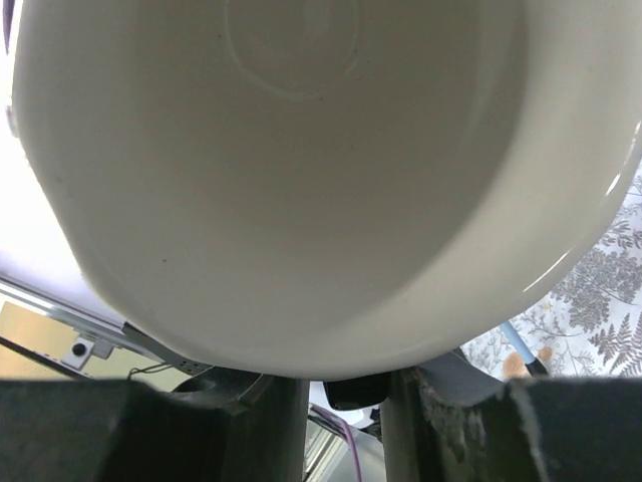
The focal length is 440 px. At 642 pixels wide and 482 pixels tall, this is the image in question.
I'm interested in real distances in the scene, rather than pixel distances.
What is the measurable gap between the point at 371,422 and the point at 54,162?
56.8 cm

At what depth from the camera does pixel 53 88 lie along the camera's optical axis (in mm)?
77

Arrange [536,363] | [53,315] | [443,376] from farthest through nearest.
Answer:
[53,315]
[536,363]
[443,376]

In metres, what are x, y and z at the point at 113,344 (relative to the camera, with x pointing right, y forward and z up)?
(-0.388, 0.833, -0.195)

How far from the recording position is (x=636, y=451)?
2.8cm

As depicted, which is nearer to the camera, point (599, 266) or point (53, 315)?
point (599, 266)

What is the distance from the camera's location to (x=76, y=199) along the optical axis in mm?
79

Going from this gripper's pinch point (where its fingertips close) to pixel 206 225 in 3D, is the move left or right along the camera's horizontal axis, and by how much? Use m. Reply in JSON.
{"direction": "left", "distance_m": 0.032}

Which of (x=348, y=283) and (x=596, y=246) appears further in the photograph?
(x=596, y=246)

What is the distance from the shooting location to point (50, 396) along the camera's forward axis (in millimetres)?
34

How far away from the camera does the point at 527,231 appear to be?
81 millimetres

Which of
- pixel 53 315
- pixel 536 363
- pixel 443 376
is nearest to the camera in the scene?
pixel 443 376

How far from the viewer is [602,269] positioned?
49.9 cm

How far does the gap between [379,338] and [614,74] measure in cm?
6.3

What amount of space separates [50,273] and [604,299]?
37.34 inches

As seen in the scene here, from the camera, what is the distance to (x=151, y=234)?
0.085 m

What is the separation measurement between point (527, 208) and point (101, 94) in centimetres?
8.2

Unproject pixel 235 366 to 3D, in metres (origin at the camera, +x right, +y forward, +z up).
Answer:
(-0.016, 0.084, -0.024)

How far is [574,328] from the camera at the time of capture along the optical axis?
1.638 feet

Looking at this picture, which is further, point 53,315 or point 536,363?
point 53,315

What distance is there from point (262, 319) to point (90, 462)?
0.055m

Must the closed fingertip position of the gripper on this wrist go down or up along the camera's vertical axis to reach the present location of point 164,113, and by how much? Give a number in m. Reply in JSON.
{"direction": "up", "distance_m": 0.045}

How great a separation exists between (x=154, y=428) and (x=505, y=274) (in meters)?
0.070

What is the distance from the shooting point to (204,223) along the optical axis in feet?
0.295

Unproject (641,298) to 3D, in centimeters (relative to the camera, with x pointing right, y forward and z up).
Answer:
(33.9, 43.4, -6.1)

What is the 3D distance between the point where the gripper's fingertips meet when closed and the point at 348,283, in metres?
0.062

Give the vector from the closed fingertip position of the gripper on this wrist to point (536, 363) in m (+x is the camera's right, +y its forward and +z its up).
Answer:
(0.251, 0.354, -0.127)
